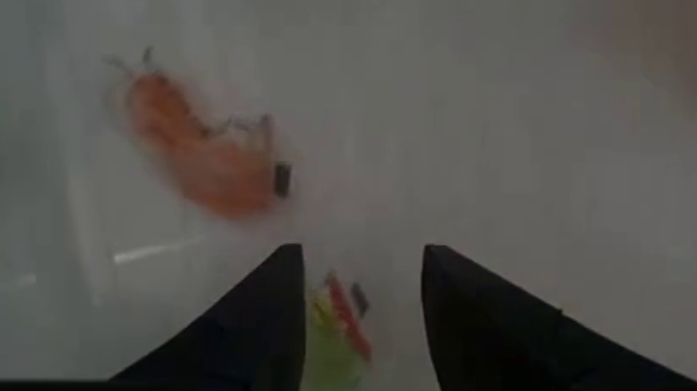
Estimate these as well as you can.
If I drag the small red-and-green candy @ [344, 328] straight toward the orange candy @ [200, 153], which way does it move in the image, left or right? Left.
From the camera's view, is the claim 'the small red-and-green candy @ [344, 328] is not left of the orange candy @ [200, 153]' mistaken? No.
